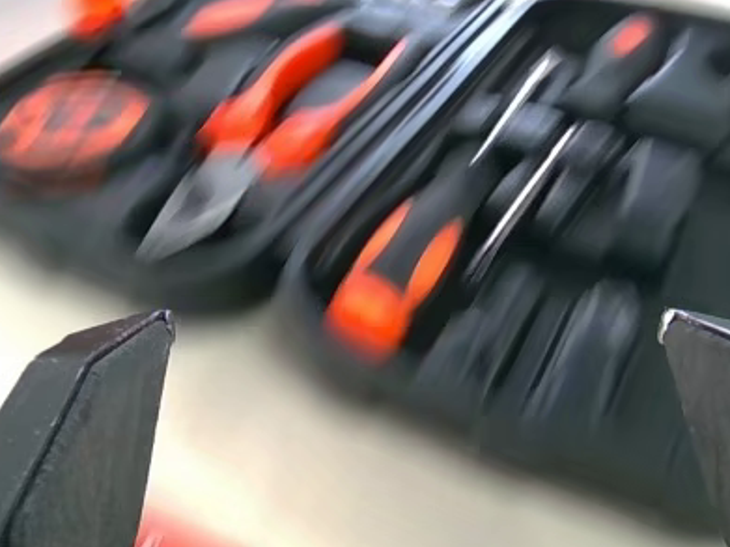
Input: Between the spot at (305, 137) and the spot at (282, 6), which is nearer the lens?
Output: The spot at (305, 137)
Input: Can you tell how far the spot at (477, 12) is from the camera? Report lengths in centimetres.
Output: 31.6 centimetres
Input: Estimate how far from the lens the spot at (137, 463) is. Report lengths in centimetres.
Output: 8.7 centimetres
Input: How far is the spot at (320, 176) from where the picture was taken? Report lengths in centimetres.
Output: 23.0 centimetres
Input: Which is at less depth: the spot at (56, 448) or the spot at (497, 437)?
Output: The spot at (56, 448)
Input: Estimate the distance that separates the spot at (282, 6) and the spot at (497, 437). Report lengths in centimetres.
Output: 21.7 centimetres
